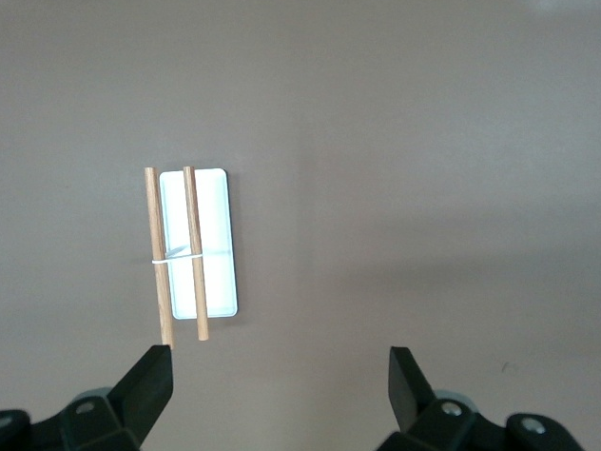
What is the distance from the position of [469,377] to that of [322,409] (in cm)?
25.3

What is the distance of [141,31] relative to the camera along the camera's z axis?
0.575 meters

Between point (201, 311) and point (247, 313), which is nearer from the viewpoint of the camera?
point (201, 311)

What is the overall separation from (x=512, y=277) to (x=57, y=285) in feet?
2.456

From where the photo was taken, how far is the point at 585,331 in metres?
0.608

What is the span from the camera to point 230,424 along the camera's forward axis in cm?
61.8

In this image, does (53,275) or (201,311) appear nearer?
(201,311)

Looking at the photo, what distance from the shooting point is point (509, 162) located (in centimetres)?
58.9

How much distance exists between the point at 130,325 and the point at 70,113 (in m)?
0.354

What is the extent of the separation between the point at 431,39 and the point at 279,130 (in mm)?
278

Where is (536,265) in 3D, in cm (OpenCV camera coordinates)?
(39.0, 6.7, 60.0)

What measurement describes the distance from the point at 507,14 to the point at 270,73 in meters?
0.382

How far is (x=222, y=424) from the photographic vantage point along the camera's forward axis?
61.8 cm

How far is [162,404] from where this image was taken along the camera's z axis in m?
0.145

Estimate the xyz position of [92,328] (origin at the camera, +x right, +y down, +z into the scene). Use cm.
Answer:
(-34.4, 17.1, 60.6)

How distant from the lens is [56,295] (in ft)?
1.977

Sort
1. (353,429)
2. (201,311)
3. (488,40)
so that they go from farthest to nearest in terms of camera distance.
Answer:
1. (353,429)
2. (488,40)
3. (201,311)

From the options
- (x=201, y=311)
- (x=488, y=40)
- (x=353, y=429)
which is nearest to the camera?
(x=201, y=311)

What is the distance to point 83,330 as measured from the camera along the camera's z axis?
0.607 metres

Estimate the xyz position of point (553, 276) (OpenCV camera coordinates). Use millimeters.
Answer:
(420, 84, 601)

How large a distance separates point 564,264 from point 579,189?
123 millimetres

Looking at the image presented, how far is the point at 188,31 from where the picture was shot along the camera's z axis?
57.5cm
